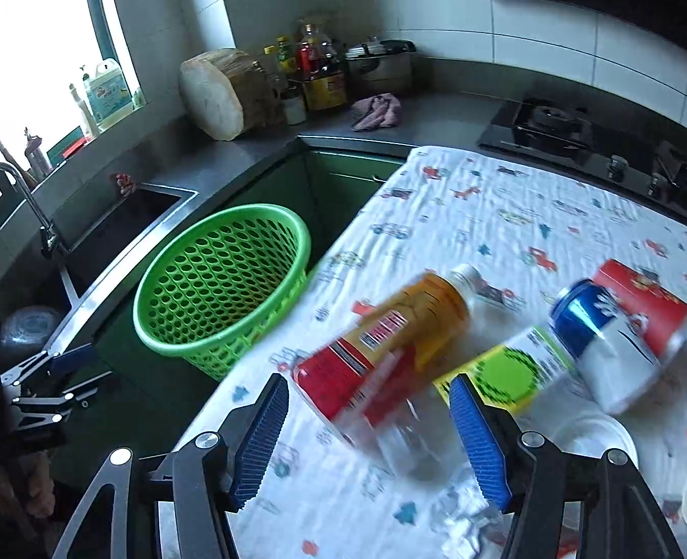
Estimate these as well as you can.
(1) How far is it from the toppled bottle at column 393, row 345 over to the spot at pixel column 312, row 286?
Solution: Just about 16.1 cm.
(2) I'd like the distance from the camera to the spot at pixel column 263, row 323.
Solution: It's roughly 32.5 cm from the lens.
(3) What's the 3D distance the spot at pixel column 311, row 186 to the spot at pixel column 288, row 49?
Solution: Roughly 48.2 cm.
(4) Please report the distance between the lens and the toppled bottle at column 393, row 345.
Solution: The toppled bottle at column 393, row 345 sits about 20.9 cm away.
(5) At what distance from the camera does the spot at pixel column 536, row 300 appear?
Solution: 27.8 cm from the camera.
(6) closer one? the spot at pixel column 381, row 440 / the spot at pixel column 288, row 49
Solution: The spot at pixel column 381, row 440 is closer to the camera.
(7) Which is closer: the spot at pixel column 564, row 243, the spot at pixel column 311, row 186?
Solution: It looks like the spot at pixel column 564, row 243 is nearer.
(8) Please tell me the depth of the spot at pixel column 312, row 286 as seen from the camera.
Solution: 34.9 cm.
